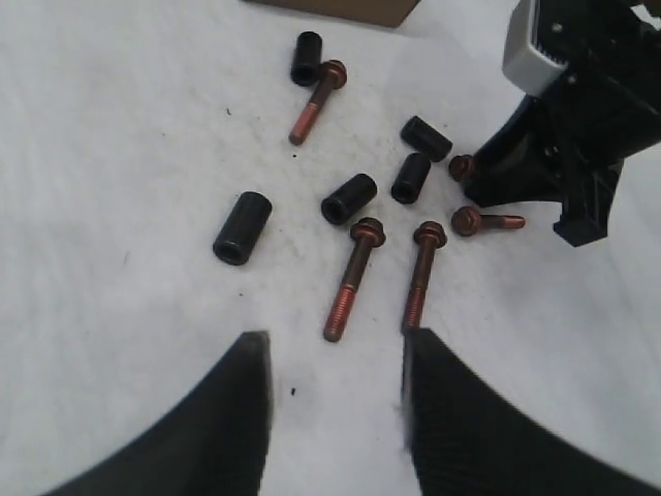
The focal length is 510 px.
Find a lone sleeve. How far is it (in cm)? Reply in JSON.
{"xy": [243, 228], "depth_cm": 23.4}
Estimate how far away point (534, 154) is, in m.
0.296
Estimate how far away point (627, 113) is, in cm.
23.9
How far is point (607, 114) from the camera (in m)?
0.244
